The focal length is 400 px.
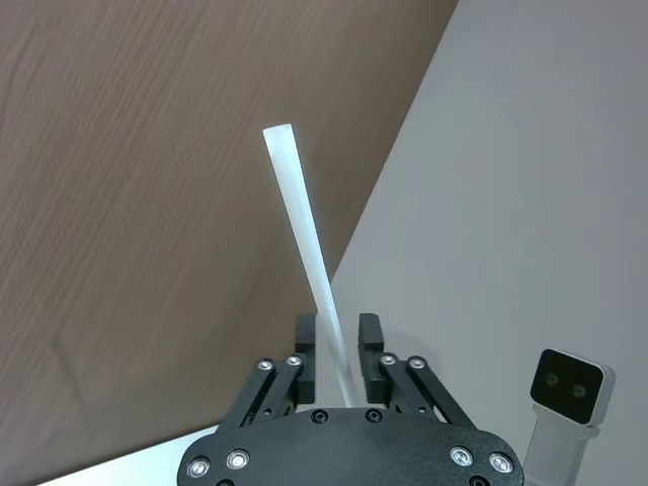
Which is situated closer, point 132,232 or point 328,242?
point 132,232

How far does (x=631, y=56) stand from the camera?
658 millimetres

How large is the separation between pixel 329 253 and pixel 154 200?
0.441 m

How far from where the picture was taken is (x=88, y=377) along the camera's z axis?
39.6 centimetres

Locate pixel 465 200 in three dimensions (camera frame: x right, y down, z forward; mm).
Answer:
(267, -83, 746)

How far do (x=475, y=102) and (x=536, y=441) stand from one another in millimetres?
658

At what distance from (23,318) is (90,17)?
0.235 m

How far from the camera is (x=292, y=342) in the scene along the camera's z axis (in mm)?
803

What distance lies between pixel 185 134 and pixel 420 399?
13.11 inches

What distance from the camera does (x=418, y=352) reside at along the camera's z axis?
73.9cm

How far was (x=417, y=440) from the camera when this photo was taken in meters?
0.114

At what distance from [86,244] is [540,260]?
660 millimetres

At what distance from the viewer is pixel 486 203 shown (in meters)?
0.728

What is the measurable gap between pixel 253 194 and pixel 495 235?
449 millimetres

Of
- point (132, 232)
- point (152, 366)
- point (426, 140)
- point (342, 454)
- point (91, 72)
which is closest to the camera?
point (342, 454)

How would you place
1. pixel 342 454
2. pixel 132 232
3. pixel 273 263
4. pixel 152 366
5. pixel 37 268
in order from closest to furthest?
pixel 342 454, pixel 37 268, pixel 132 232, pixel 152 366, pixel 273 263

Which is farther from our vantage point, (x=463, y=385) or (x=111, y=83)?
(x=463, y=385)

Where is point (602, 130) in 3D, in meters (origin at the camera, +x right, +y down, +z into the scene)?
(0.468, -0.192, 0.659)

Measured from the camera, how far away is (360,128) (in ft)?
2.263

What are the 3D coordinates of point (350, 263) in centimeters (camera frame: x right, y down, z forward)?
(5.8, 3.9, 83.2)

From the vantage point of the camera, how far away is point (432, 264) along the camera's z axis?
2.474ft

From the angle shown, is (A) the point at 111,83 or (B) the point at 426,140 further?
(B) the point at 426,140

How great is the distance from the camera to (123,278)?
0.386m
